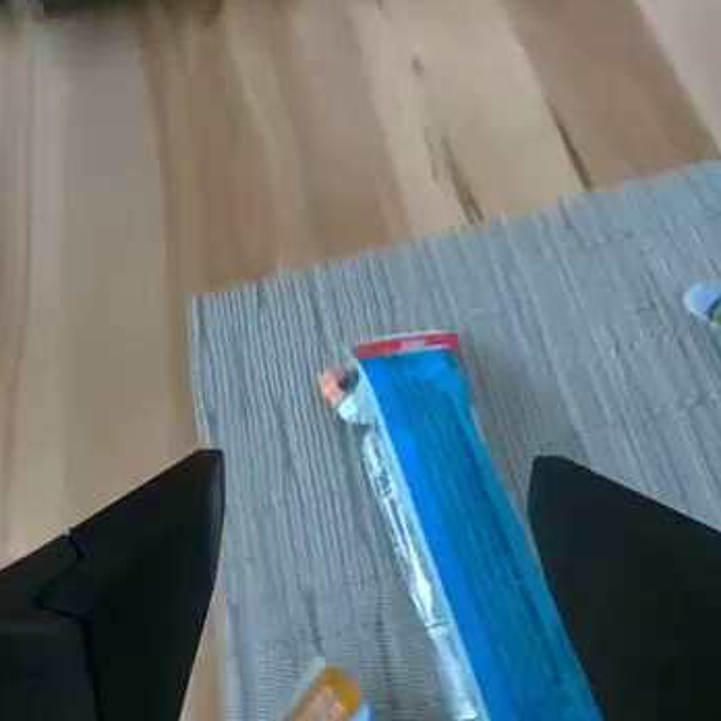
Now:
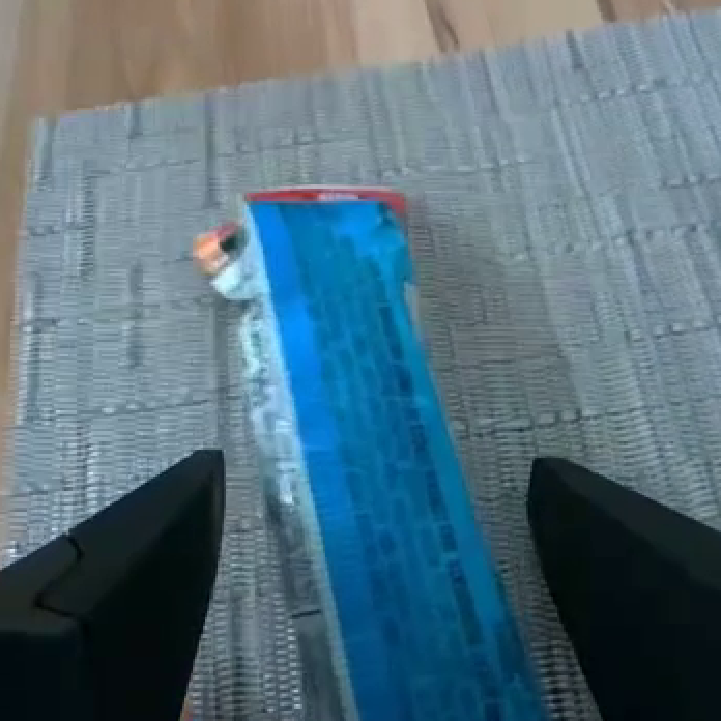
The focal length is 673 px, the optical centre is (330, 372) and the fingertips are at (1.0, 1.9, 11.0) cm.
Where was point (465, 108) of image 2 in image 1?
[492, 264]
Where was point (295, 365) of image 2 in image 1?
[406, 468]
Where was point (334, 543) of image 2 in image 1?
[448, 581]
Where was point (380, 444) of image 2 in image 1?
[467, 515]
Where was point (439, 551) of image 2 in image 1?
[511, 580]
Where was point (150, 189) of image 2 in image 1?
[278, 343]
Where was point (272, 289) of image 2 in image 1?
[384, 418]
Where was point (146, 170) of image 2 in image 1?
[273, 329]
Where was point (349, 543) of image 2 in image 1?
[457, 581]
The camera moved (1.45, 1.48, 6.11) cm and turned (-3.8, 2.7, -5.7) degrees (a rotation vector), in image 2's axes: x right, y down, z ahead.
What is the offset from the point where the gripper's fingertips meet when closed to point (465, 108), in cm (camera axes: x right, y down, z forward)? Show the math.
Match in image 1: (492, 264)
Lens distortion: small
Corrected for the turn = (492, 264) rotated by (3.8, -2.7, 5.7) degrees = (473, 234)
Disparity in y = 234 − 108 = 126 px
Pixels from centre = 234 − 372 = -138 px
Depth = (focal length × move down − pixels from centre × move ahead) / disparity = (673 × 1.48 − (-138) × 6.11) / 126 = (996.04 − (-843.18)) / 126 = 1839.22 / 126 = 14.6 cm
Right of the camera = (x − centre x) × depth / focal length = (465 − 330) × 14.6 / 673 = 2.9 cm
Down from the camera = (y − centre y) × depth / focal length = (108 − 372) × 14.6 / 673 = -5.7 cm
Offset = (right, down, depth) − fingertips = (2.9, -5.7, 14.6) − (1.0, 1.9, 11.0) = (1.9, -7.6, 3.6) cm
Would closing now pinch that exact spot? no
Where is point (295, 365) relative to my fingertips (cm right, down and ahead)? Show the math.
Match in image 1: (406, 468)
Lens distortion: small
Corrected for the turn = (406, 468) rotated by (3.8, -2.7, 5.7) degrees = (366, 428)
Disparity in x = 366 − 295 = 71 px
Pixels from centre = 366 − 330 = 36 px
Depth = (focal length × move right − pixels from centre × move ahead) / disparity = (673 × 1.45 − 36 × 6.11) / 71 = (975.85 − 219.96) / 71 = 755.89 / 71 = 10.6 cm
Right of the camera = (x − centre x) × depth / focal length = (295 − 330) × 10.6 / 673 = -0.6 cm
Down from the camera = (y − centre y) × depth / focal length = (365 − 372) × 10.6 / 673 = -0.1 cm
Offset = (right, down, depth) − fingertips = (-0.6, -0.1, 10.6) − (1.0, 1.9, 11.0) = (-1.6, -2.0, -0.4) cm
Would closing now pinch that exact spot? no
